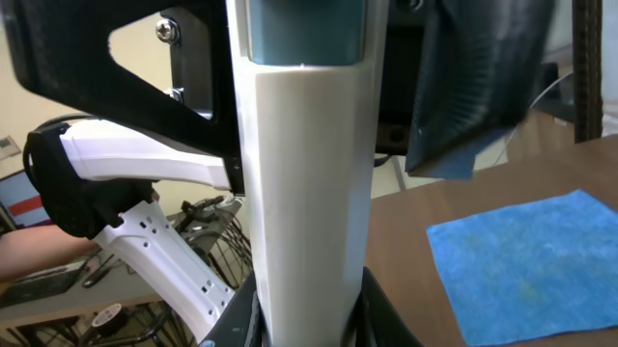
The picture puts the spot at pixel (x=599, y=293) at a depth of 0.43 m.
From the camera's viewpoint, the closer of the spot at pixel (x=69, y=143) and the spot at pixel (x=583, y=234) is the spot at pixel (x=69, y=143).
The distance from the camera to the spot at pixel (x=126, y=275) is 1.18 m.
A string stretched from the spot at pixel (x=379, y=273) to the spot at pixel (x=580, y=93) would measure 0.76 m.
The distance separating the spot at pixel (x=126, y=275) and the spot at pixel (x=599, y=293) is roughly 1.33 m.
